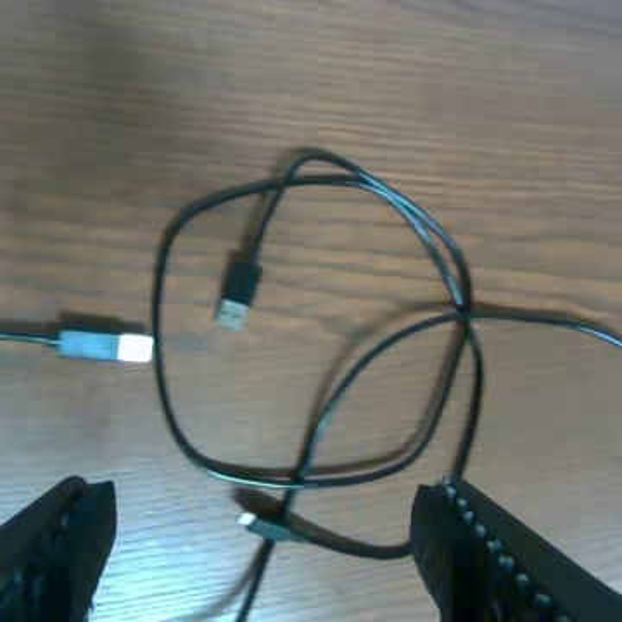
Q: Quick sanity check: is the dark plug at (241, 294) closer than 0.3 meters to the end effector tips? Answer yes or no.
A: Yes.
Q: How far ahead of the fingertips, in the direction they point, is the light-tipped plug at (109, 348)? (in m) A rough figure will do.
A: 0.15 meters.
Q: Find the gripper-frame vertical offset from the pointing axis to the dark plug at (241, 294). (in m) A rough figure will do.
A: 0.04 meters down.
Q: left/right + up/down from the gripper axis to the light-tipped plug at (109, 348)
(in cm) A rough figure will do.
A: 7 centimeters left, then 5 centimeters down.
